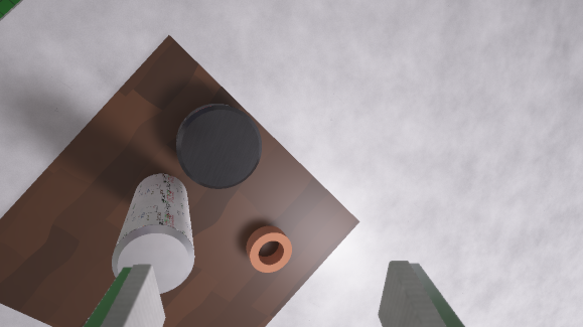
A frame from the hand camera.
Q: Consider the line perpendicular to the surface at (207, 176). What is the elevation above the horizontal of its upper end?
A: 90 deg
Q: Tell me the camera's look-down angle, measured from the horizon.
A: 64 deg
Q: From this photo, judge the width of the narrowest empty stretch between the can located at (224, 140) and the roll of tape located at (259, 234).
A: 7.6 cm
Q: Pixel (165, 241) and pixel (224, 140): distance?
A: 12.4 cm
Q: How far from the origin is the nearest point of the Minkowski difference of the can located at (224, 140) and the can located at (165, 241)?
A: 1.4 cm
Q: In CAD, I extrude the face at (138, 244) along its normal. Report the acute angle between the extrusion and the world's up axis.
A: 0 deg
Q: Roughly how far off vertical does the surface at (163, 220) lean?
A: 1 deg
